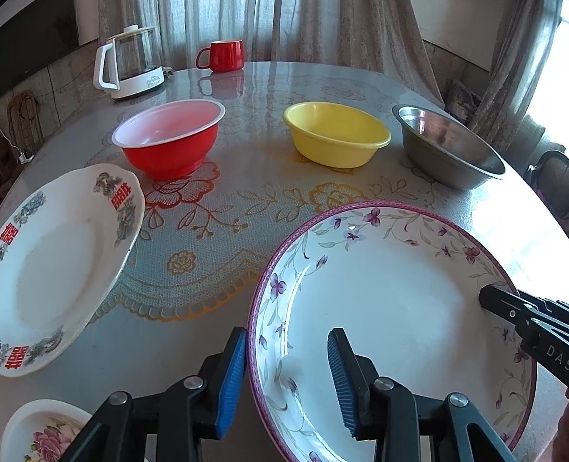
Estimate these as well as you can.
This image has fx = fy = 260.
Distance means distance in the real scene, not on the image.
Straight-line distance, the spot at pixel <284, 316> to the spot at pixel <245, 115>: 12 inches.
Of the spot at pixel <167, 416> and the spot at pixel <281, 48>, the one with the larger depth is the spot at pixel <281, 48>.
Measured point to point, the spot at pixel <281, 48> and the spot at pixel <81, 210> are 69 inches apart.
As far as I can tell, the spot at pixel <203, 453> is 3 inches from the camera.
